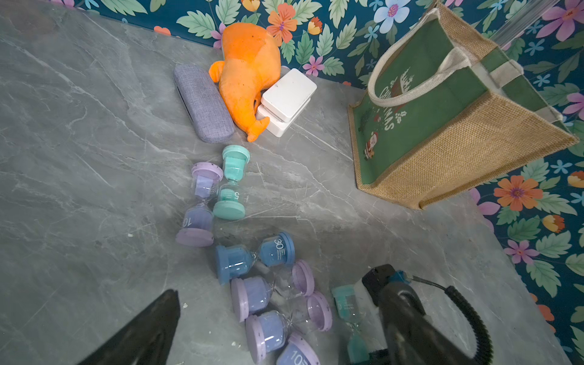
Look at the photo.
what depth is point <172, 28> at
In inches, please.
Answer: Around 17.3 in.
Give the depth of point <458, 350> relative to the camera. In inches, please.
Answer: Around 2.4 in.
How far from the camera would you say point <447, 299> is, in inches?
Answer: Around 15.2 in.
